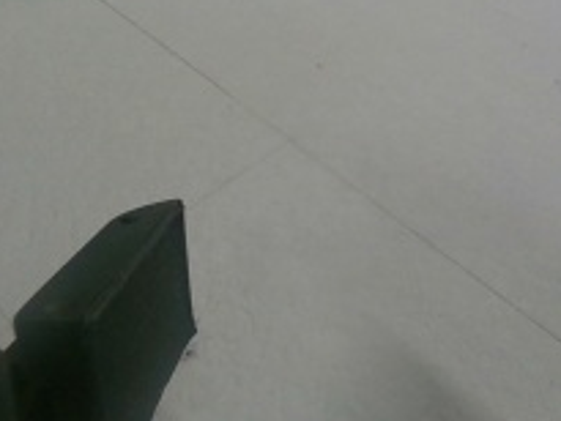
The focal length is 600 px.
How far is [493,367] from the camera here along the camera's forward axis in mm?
140

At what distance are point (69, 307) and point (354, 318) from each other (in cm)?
9.2

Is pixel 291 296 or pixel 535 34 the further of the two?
pixel 535 34

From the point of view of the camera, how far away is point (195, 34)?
0.227m

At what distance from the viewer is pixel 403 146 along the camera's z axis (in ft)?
0.613

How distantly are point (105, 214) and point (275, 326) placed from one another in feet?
0.200

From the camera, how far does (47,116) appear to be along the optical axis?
0.662 feet

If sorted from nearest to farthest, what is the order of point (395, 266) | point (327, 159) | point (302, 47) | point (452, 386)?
point (452, 386), point (395, 266), point (327, 159), point (302, 47)

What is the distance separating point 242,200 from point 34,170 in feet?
0.212

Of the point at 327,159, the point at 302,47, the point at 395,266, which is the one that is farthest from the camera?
the point at 302,47

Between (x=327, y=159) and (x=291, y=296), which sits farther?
(x=327, y=159)

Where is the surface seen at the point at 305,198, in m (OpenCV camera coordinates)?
(0.008, -0.004, 0.175)

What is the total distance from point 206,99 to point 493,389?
0.422ft

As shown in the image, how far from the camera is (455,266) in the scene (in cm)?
15.9

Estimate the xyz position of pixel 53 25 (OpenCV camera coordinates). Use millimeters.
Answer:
(-85, -70, 234)

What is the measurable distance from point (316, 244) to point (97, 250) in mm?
87

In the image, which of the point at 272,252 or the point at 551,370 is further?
the point at 272,252

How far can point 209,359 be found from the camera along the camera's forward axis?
0.146 m

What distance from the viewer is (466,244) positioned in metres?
0.163

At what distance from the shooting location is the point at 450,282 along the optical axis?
156 millimetres

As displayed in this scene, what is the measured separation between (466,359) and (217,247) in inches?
2.83

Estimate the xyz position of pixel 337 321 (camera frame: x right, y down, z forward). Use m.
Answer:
(0.015, 0.028, 0.150)

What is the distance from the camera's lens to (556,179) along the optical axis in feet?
0.579
